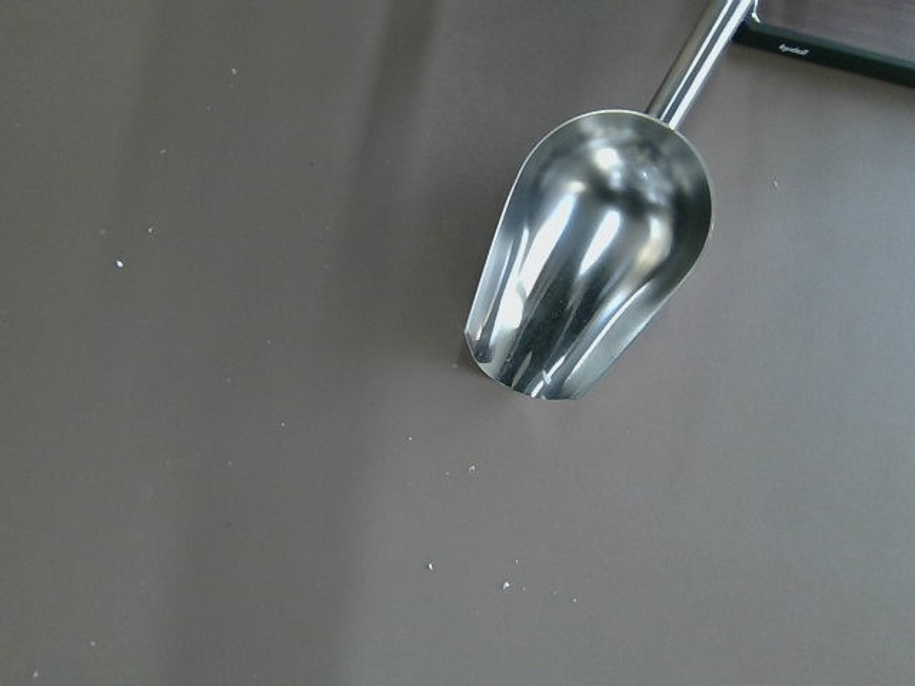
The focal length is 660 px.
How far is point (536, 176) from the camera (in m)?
0.324
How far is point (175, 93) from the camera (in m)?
0.354
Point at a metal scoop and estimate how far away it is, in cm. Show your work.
Position in the image: (605, 225)
Edge pixels: (536, 147), (708, 232)
Span in pixels = sqrt((708 - 536)**2 + (232 - 147)**2) = 192 px
Actual span ~ 9.4 cm
Distance from the camera = focal length * actual span / span in pixels = 660 * 9.4 / 192 = 32.3 cm
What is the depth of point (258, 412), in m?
0.347
